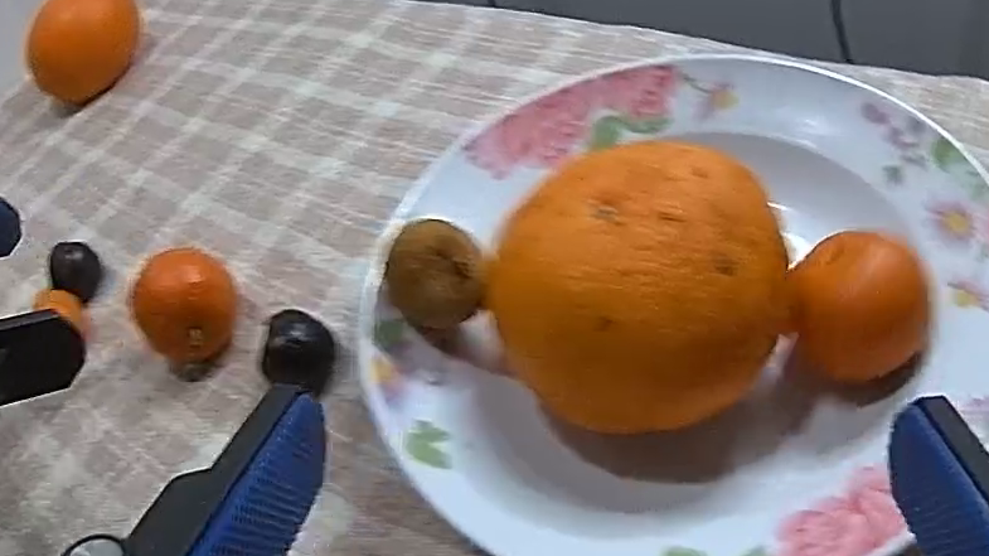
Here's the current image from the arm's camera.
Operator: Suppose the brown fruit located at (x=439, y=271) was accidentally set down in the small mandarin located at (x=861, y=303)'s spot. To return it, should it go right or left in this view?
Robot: Left
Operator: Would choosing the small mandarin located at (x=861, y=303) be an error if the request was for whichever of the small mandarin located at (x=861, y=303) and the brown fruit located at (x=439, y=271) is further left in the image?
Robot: Yes
